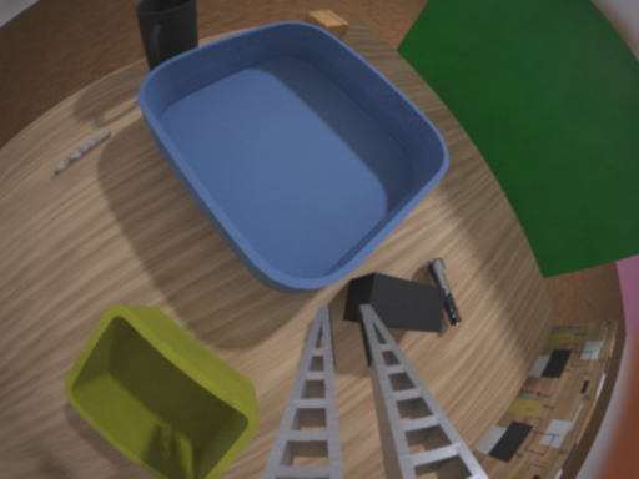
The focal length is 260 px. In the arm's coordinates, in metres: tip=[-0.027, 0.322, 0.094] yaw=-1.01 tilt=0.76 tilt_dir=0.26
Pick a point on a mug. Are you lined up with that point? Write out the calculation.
Mug: at (170, 28)
Spot straight below the gripper: (290, 309)
Offset right in the image ≈ -0.157 m
Offset up in the image ≈ 0.288 m
Image right, in the arm's axes = (cos(yaw), sin(yaw)) = (cos(-1.01), sin(-1.01)) = (0.532, -0.847)
Image up, in the arm's axes = (-sin(yaw), cos(yaw)) = (0.847, 0.532)
Move = offset right × image right + offset up × image up = -0.157 × (0.532, -0.847) + 0.288 × (0.847, 0.532) = (0.160, 0.286) m
Target = tip + move = (-0.027, 0.322) + (0.160, 0.286) = (0.133, 0.608) m
Distance to move = √(0.160² + 0.286²) = 0.328 m
Lined up (within 0.02 m)? 0.328 ≥ 0.02, so no
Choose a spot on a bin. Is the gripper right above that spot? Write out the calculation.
Bin: at (161, 396)
Spot straight below the gripper: (290, 309)
Offset right in the image ≈ -0.125 m
Offset up in the image ≈ -0.084 m
Image right, in the arm's axes = (cos(yaw), sin(yaw)) = (cos(-1.01), sin(-1.01)) = (0.532, -0.847)
Image up, in the arm's axes = (-sin(yaw), cos(yaw)) = (0.847, 0.532)
Move = offset right × image right + offset up × image up = -0.125 × (0.532, -0.847) + (-0.084) × (0.847, 0.532) = (-0.138, 0.061) m
Target = tip + move = (-0.027, 0.322) + (-0.138, 0.061) = (-0.165, 0.383) m
Distance to move = √((-0.138)² + 0.061²) = 0.151 m
Lined up (within 0.02 m)? 0.151 ≥ 0.02, so no
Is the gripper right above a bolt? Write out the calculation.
Bolt: at (439, 281)
Spot straight below the gripper: (290, 309)
Offset right in the image ≈ 0.161 m
Offset up in the image ≈ 0.019 m
Image right, in the arm's axes = (cos(yaw), sin(yaw)) = (cos(-1.01), sin(-1.01)) = (0.532, -0.847)
Image up, in the arm's axes = (-sin(yaw), cos(yaw)) = (0.847, 0.532)
Move = offset right × image right + offset up × image up = 0.161 × (0.532, -0.847) + 0.019 × (0.847, 0.532) = (0.102, -0.126) m
Target = tip + move = (-0.027, 0.322) + (0.102, -0.126) = (0.075, 0.196) m
Distance to move = √(0.102² + (-0.126)²) = 0.162 m
Lined up (within 0.02 m)? 0.162 ≥ 0.02, so no
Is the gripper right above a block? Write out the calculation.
Block: at (397, 302)
Spot straight below the gripper: (290, 309)
Offset right in the image ≈ 0.079 m
Offset up in the image ≈ 0.001 m
Image right, in the arm's axes = (cos(yaw), sin(yaw)) = (cos(-1.01), sin(-1.01)) = (0.532, -0.847)
Image up, in the arm's axes = (-sin(yaw), cos(yaw)) = (0.847, 0.532)
Move = offset right × image right + offset up × image up = 0.079 × (0.532, -0.847) + 0.001 × (0.847, 0.532) = (0.043, -0.066) m
Target = tip + move = (-0.027, 0.322) + (0.043, -0.066) = (0.016, 0.256) m
Distance to move = √(0.043² + (-0.066)²) = 0.079 m
Lined up (within 0.02 m)? 0.079 ≥ 0.02, so no
